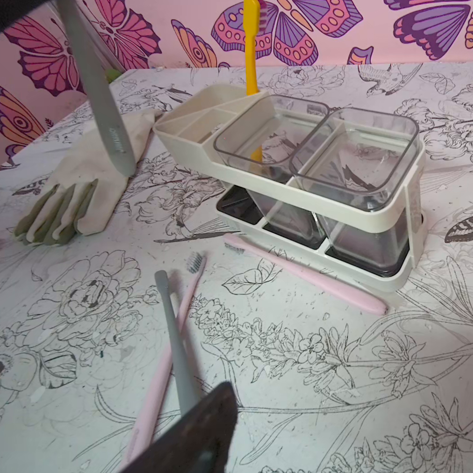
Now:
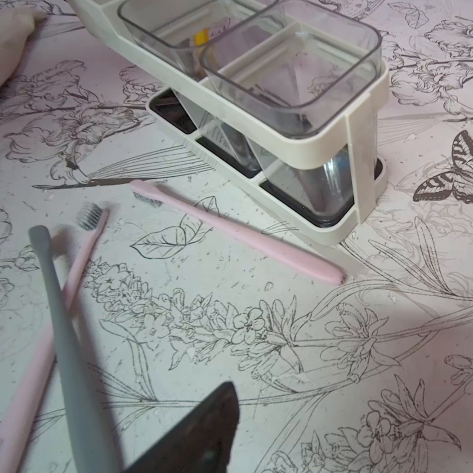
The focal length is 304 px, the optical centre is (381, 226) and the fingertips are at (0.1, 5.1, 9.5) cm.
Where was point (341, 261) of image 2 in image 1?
[384, 295]
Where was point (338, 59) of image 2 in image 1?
[386, 144]
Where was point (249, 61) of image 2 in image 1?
[316, 158]
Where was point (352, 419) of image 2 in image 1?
[396, 429]
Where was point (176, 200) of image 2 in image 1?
[255, 248]
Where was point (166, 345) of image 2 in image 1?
[248, 363]
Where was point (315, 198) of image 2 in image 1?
[378, 253]
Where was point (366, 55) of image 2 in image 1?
[411, 139]
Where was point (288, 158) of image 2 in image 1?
[362, 226]
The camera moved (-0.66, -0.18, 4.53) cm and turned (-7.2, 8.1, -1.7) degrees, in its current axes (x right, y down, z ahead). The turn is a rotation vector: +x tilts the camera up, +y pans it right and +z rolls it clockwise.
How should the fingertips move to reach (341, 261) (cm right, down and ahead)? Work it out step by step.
Match in image 1: (384, 295)
Lens distortion: small
Corrected for the turn = (384, 295) rotated by (7.2, -8.1, 1.7) degrees = (340, 256)
Parallax in y = 256 − 261 = -5 px, too small to triangulate
Depth by eye ≈ 22.2 cm
Right of the camera ≈ -2.9 cm
Down from the camera ≈ 2.4 cm
Offset = (right, down, depth) − fingertips = (-2.9, 2.4, 22.2) − (0.1, 5.1, 9.5) = (-3.0, -2.7, 12.7) cm
Would the fingertips close on that exact spot? no
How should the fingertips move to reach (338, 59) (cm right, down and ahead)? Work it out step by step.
Match in image 1: (386, 144)
Lens distortion: small, but non-square pixels can throw off triangulation
Depth by eye ≈ 17.9 cm
Right of the camera ≈ -2.5 cm
Down from the camera ≈ -9.2 cm
Offset = (right, down, depth) − fingertips = (-2.5, -9.2, 17.9) − (0.1, 5.1, 9.5) = (-2.6, -14.3, 8.4) cm
Would the fingertips close on that exact spot? no
